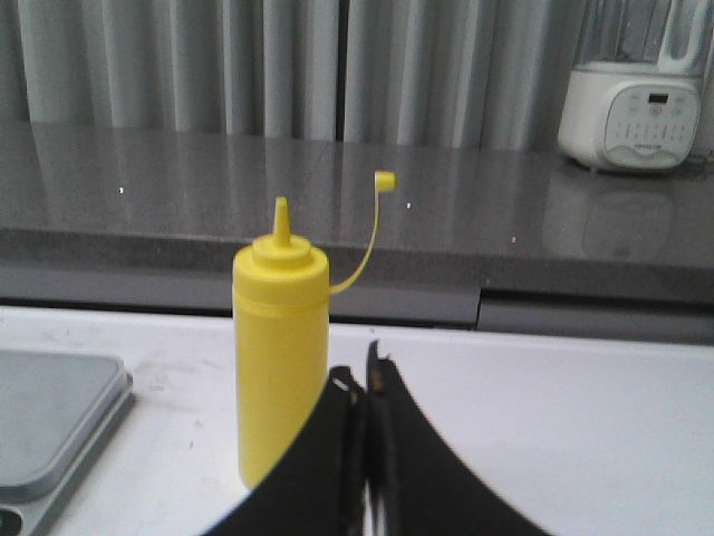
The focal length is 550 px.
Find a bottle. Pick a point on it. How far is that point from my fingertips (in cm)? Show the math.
Where the fingertips would meet: at (367, 406), depth ≈ 11.7 cm
Bottle: at (281, 273), depth ≈ 33.6 cm
Forward = object depth - fingertip depth = 33.6 - 11.7 = 21.9 cm
Right of the fingertips ≈ -4.7 cm
Down from the fingertips ≈ -2.1 cm
Straight-line distance = √(forward² + right² + down²) = √(21.9² + (-4.7)² + (-2.1)²) = 22.5 cm
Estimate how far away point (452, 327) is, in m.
0.623
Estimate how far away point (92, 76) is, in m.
1.168
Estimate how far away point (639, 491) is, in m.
0.402
